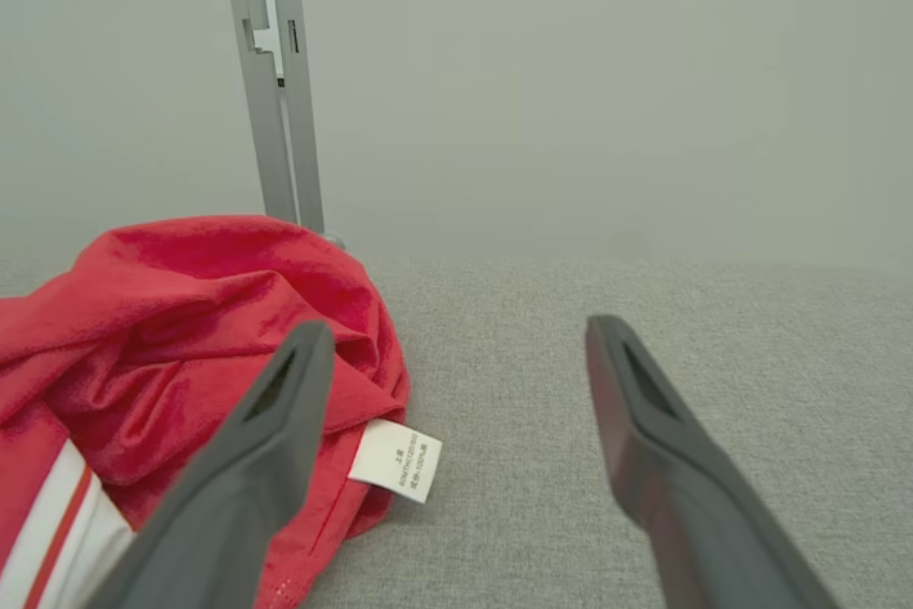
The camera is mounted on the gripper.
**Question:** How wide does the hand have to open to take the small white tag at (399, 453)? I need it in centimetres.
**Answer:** approx. 3.0 centimetres

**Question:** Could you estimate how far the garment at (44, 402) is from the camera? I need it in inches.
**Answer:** approx. 8.7 inches

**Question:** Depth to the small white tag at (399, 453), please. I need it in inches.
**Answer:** approx. 9.6 inches

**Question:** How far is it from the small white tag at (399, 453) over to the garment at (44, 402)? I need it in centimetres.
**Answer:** approx. 12.8 centimetres

